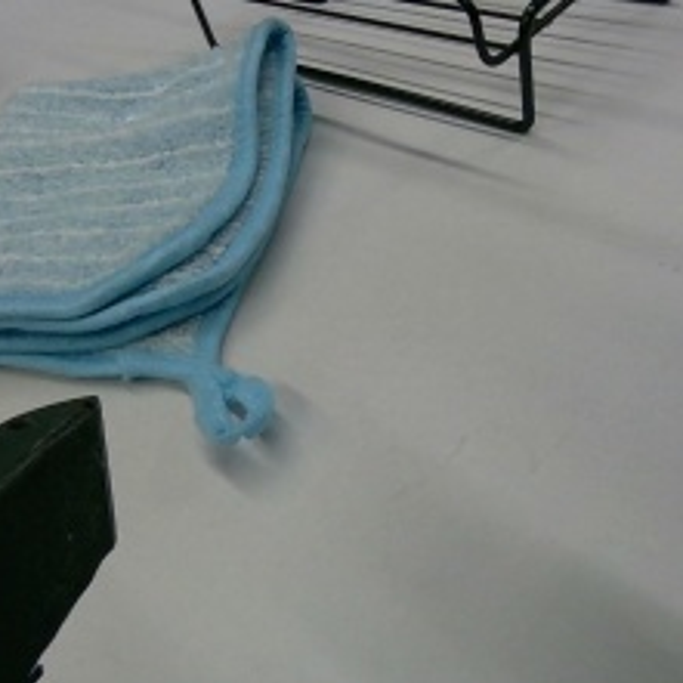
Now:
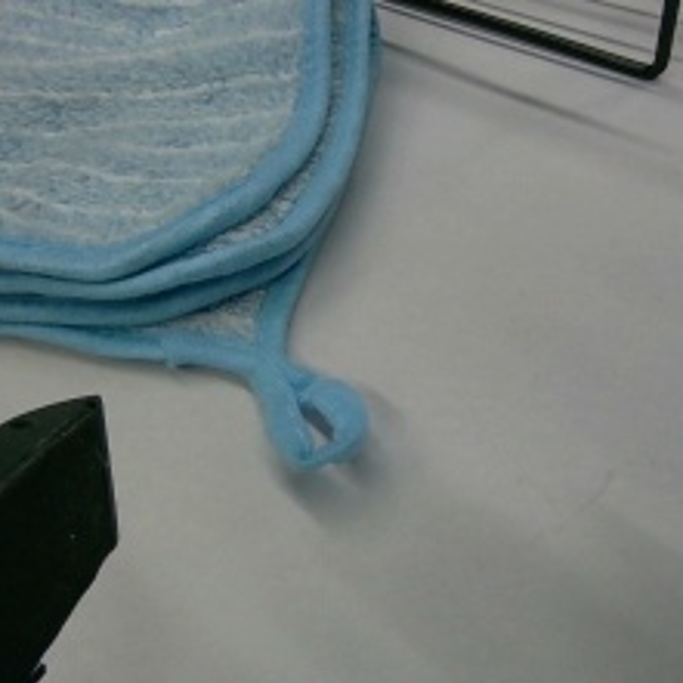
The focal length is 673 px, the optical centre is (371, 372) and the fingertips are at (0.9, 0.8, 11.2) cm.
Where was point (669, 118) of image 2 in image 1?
[537, 163]
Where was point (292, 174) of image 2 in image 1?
[224, 222]
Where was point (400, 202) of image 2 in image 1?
[317, 242]
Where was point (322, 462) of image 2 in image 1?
[236, 436]
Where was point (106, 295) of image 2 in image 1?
[75, 328]
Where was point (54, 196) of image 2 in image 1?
[34, 250]
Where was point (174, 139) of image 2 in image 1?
[130, 197]
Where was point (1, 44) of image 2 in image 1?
[2, 135]
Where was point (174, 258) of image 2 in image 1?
[130, 294]
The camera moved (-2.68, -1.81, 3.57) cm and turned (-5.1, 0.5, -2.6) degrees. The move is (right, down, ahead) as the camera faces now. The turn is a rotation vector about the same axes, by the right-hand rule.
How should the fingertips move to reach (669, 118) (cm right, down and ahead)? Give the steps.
In image 1: (537, 163)
Lens distortion: small
Corrected for the turn = (537, 163) rotated by (5.1, -0.5, 2.6) degrees = (547, 104)
Disparity in x = 547 - 669 = -122 px
Pixels from centre = 547 - 371 = 176 px
Depth = (focal length * move right - pixels from centre * move ahead) / disparity = (673 * (-2.68) - 176 * 3.57) / (-122) = (-1803.64 - 628.32) / (-122) = -2431.96 / (-122) = 19.9 cm
Right of the camera = (x - centre x) * depth / focal length = (669 - 371) * 19.9 / 673 = 8.8 cm
Down from the camera = (y - centre y) * depth / focal length = (118 - 372) * 19.9 / 673 = -7.5 cm
Offset = (right, down, depth) - fingertips = (8.8, -7.5, 19.9) - (0.9, 0.8, 11.2) = (7.9, -8.3, 8.7) cm
Between the fingers? no
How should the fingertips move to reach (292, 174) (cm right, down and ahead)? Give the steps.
In image 1: (224, 222)
Lens distortion: small
Corrected for the turn = (224, 222) rotated by (5.1, -0.5, 2.6) degrees = (223, 150)
Disparity in x = 223 - 292 = -69 px
Pixels from centre = 223 - 371 = -148 px
Depth = (focal length * move right - pixels from centre * move ahead) / disparity = (673 * (-2.68) - (-148) * 3.57) / (-69) = (-1803.64 - (-528.36)) / (-69) = -1275.28 / (-69) = 18.5 cm
Right of the camera = (x - centre x) * depth / focal length = (292 - 371) * 18.5 / 673 = -2.2 cm
Down from the camera = (y - centre y) * depth / focal length = (174 - 372) * 18.5 / 673 = -5.4 cm
Offset = (right, down, depth) - fingertips = (-2.2, -5.4, 18.5) - (0.9, 0.8, 11.2) = (-3.1, -6.2, 7.3) cm
Between the fingers? no
